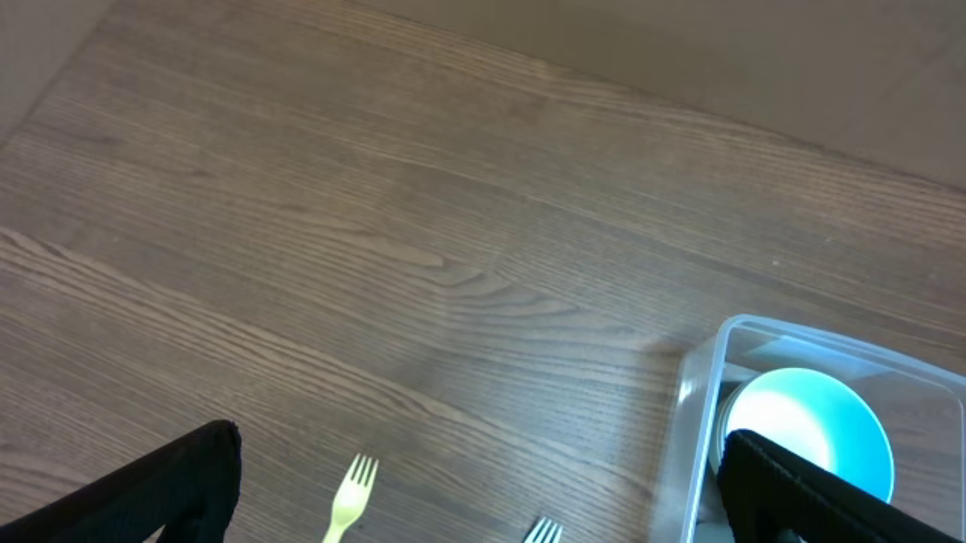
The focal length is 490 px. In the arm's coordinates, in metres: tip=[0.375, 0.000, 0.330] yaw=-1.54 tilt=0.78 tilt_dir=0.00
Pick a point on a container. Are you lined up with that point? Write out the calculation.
Container: at (913, 394)
Where the gripper would land, going straight down: (469, 440)
Error right in the picture: about 0.331 m
Error up in the picture: about 0.035 m
Picture right, in the arm's axes = (cos(yaw), sin(yaw)) = (cos(-1.54), sin(-1.54)) = (0.031, -1.000)
Picture up, in the arm's axes = (-sin(yaw), cos(yaw)) = (1.000, 0.031)
Move = error right * picture right + error up * picture up = 0.331 * (0.031, -1.000) + 0.035 * (1.000, 0.031) = (0.045, -0.330) m
Goal = tip + move = (0.375, 0.000) + (0.045, -0.330) = (0.420, -0.330) m
Distance to move = sqrt(0.045^2 + (-0.330)^2) = 0.333 m
Lined up (within 0.02 m)? 0.333 >= 0.02, so no
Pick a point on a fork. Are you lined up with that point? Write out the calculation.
Fork: at (353, 492)
Where the gripper would land, going straight down: (469, 440)
Error right in the picture: about -0.093 m
Error up in the picture: about -0.041 m
Picture right, in the arm's axes = (cos(yaw), sin(yaw)) = (cos(-1.54), sin(-1.54)) = (0.031, -1.000)
Picture up, in the arm's axes = (-sin(yaw), cos(yaw)) = (1.000, 0.031)
Move = error right * picture right + error up * picture up = -0.093 * (0.031, -1.000) + (-0.041) * (1.000, 0.031) = (-0.044, 0.092) m
Goal = tip + move = (0.375, 0.000) + (-0.044, 0.092) = (0.331, 0.092) m
Distance to move = sqrt((-0.044)^2 + 0.092^2) = 0.102 m
Lined up (within 0.02 m)? 0.102 >= 0.02, so no
